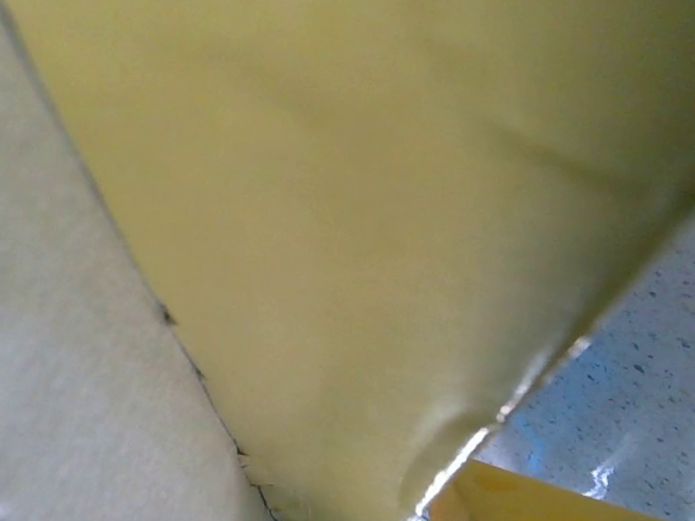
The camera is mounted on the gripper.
Input: Who's closer to the camera, the surface at 378,173 or the surface at 346,410?
Output: the surface at 378,173
Input: farther from camera: the surface at 633,391 than the surface at 462,403? (yes/no)
Output: yes
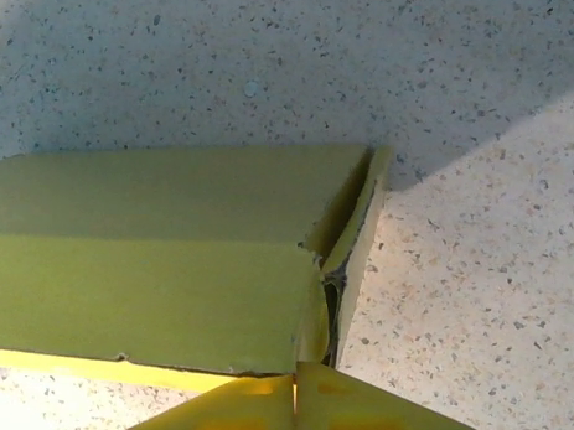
Input: Who's closer to the camera, the surface at 559,127 or the surface at 104,330?
Output: the surface at 104,330
Input: farther from camera: the surface at 285,157 than the surface at 13,136? (yes/no)
Output: no
